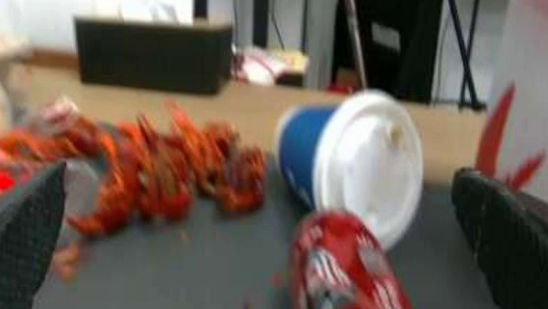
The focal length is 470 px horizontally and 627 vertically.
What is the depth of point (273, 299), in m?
0.30
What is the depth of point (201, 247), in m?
0.35
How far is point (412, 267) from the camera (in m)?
0.33
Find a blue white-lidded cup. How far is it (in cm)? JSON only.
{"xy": [352, 154], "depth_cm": 32.4}
